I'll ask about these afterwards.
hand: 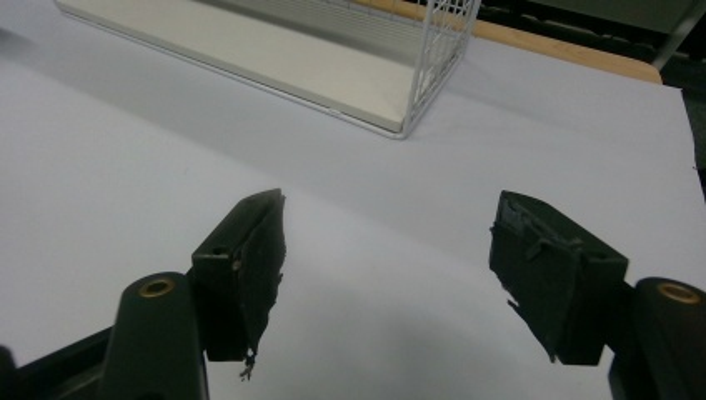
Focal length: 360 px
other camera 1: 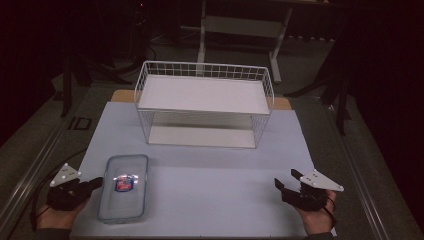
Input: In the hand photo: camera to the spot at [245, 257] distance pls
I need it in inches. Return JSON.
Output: {"estimate_in": 2.9}
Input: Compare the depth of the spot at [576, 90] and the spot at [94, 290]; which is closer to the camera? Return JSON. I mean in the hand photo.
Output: {"estimate": "spot at [94, 290]"}
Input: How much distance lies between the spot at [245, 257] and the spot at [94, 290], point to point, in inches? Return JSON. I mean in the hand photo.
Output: {"estimate_in": 6.5}
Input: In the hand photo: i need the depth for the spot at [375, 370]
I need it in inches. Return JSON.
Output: {"estimate_in": 6.7}
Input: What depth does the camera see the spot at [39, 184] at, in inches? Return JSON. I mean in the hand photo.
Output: {"estimate_in": 9.1}
